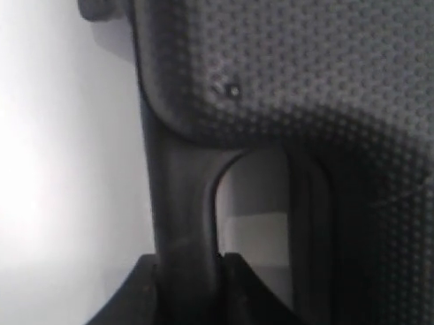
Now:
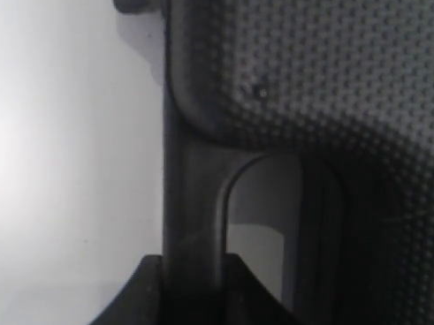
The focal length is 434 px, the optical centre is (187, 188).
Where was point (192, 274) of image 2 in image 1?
moved
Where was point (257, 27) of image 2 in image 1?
moved
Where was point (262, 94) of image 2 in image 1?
moved
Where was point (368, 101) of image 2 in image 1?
moved
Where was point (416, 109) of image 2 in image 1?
moved
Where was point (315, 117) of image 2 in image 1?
moved
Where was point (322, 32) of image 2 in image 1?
moved
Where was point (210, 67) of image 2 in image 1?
moved
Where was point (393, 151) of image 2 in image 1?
moved
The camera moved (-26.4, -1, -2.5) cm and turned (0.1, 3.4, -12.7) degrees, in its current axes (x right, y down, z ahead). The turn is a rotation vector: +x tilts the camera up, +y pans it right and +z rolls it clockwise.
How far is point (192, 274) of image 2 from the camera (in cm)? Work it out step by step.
Match in image 1: it moved, so can't triangulate
Depth: about 9.8 cm
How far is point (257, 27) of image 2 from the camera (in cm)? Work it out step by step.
Match in image 1: it moved, so can't triangulate
Depth: about 7.9 cm
